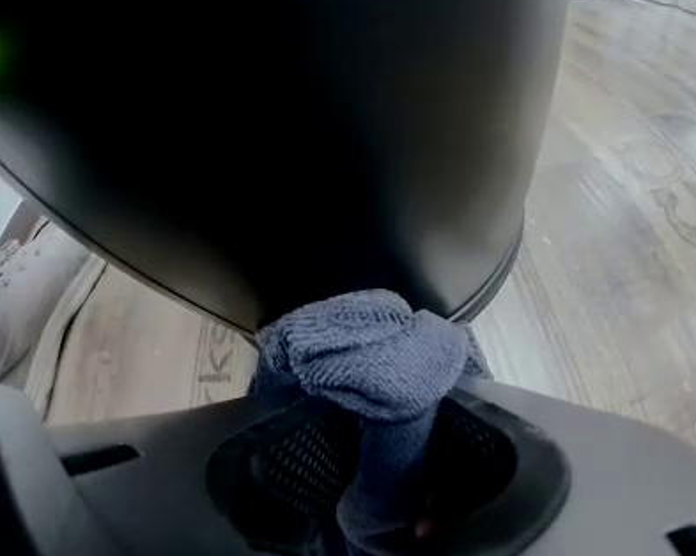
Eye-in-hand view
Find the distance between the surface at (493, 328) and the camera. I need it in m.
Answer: 0.115
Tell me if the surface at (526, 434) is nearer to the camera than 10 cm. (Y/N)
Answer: Y.
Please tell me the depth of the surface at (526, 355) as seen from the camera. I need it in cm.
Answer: 10.5
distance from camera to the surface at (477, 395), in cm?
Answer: 7.7
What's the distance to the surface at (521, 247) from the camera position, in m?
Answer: 0.126
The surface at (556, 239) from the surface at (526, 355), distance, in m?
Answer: 0.068
